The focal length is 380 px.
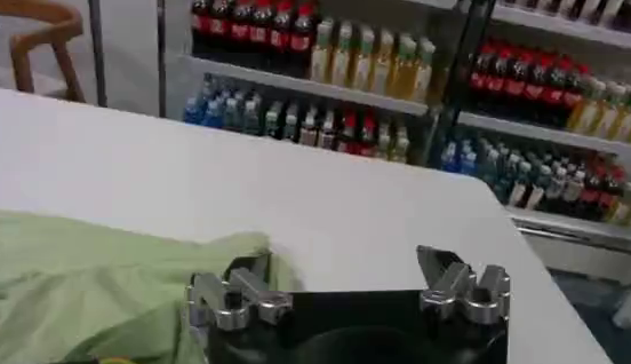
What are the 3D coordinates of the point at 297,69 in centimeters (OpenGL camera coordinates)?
(-6.2, 40.3, -135.7)

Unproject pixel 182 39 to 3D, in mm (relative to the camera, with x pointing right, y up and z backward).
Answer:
(-463, 496, -1336)

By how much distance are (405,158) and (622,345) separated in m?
1.13

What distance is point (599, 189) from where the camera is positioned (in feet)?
4.61

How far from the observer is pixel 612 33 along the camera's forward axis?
1.17 metres

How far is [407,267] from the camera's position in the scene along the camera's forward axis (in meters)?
0.43

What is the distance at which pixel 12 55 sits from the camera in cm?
125.0

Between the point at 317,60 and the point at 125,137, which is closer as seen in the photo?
the point at 125,137

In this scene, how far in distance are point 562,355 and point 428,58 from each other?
1108 millimetres

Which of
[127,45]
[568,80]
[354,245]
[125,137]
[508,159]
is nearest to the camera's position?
[354,245]

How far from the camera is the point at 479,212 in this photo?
1.866ft

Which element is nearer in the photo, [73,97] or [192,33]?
[192,33]

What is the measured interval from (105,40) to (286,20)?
46.27 inches

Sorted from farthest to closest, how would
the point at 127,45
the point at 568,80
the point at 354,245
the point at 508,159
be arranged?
the point at 127,45 → the point at 508,159 → the point at 568,80 → the point at 354,245

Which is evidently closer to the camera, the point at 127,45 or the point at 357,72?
the point at 357,72

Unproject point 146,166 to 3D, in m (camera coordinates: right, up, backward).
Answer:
(-0.228, 0.021, -0.524)

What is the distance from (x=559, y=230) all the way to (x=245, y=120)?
1289mm

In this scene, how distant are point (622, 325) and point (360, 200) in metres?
1.63

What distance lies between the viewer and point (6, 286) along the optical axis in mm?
322

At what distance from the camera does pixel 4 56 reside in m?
1.88

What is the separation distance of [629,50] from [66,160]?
1.97 m

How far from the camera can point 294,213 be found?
0.48 m

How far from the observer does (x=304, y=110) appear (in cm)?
152.7
